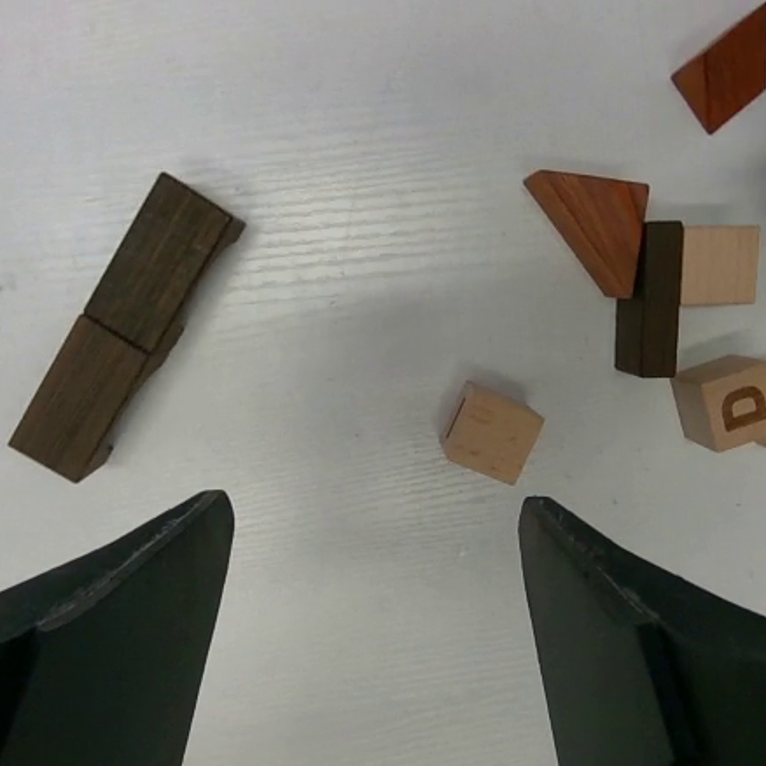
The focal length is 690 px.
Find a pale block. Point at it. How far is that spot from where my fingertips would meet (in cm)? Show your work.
Where the fingertips would meet: pixel (375, 509), depth: about 14.9 cm
Pale block: pixel (719, 264), depth: about 25.6 cm
Ahead = object depth - fingertip depth = 25.6 - 14.9 = 10.7 cm
Right of the fingertips: about 12.6 cm
Down from the fingertips: about -7.9 cm
Total distance = sqrt(ahead^2 + right^2 + down^2) = sqrt(10.7^2 + 12.6^2 + (-7.9)^2) = 18.3 cm
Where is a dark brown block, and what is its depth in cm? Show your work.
Location: (654, 296)
Opposite edges: (643, 377), (654, 221)
Size in pixels = sqrt((654 - 643)^2 + (377 - 221)^2) = 156 px
Physical size: about 5.8 cm
Distance = focal length * physical size / size in pixels = 690 * 5.8 / 156 = 25.7 cm
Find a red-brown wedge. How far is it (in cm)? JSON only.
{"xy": [591, 224], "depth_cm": 25.0}
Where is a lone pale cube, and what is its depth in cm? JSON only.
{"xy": [490, 432], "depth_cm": 26.4}
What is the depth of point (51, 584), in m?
0.093
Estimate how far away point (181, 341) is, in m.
0.279
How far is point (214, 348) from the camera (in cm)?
28.1
